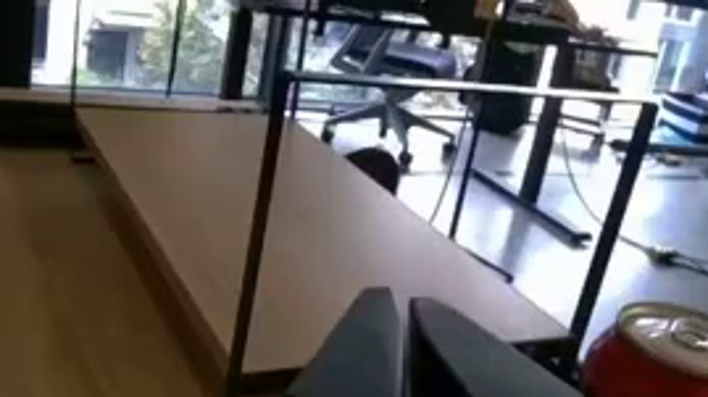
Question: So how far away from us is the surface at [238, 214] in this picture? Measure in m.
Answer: approximately 0.552 metres

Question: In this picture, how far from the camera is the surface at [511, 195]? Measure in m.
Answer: approximately 3.708 metres

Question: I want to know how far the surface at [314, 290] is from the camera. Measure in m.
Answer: approximately 0.465 metres

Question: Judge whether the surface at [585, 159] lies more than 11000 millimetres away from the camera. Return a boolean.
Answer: false

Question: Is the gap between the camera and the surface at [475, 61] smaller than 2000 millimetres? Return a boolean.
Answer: false

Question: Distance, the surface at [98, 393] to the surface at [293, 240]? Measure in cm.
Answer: approximately 15.7 centimetres

